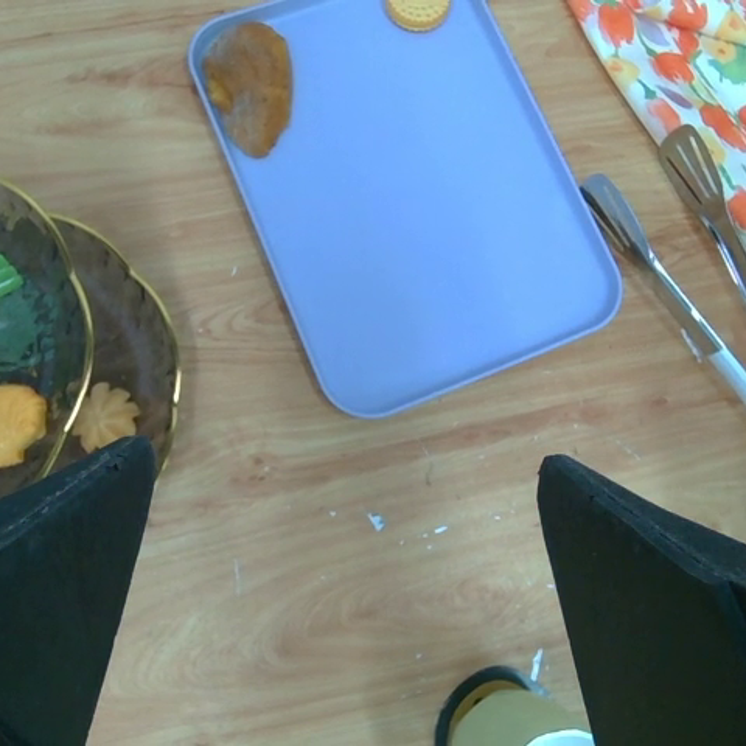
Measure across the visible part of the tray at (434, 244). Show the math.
Real size ~ 22.2 cm
Opposite edges: (258, 236), (541, 118)
Size in pixels = sqrt((541 - 258)**2 + (236 - 118)**2) = 307 px
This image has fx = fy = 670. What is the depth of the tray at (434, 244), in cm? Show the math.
Depth = focal length * real size / size in pixels = 670 * 22.2 / 307 = 48.4 cm
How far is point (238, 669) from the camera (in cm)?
40.8
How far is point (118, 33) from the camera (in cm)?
48.0
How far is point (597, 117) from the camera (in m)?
0.494
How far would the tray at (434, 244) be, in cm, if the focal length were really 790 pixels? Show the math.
Depth = focal length * real size / size in pixels = 790 * 22.2 / 307 = 57.1 cm
